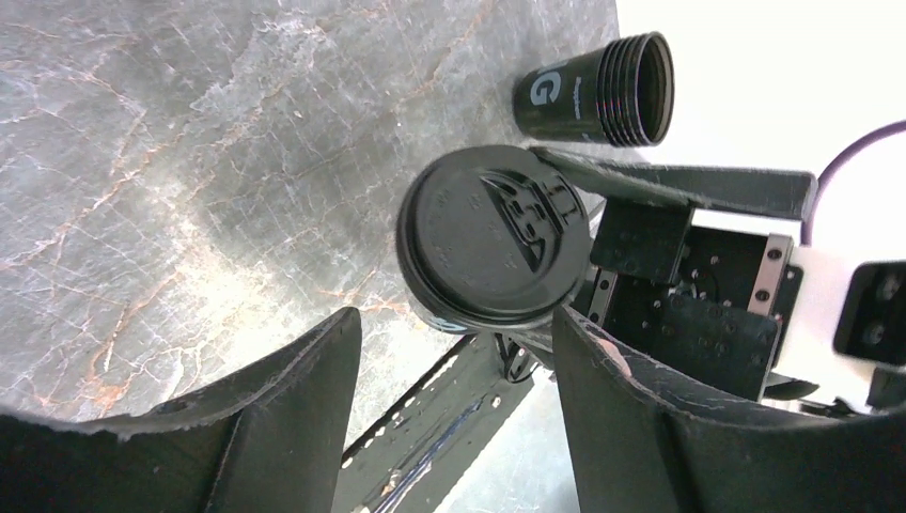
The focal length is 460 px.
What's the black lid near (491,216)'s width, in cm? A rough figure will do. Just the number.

8

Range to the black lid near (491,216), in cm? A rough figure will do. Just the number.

20

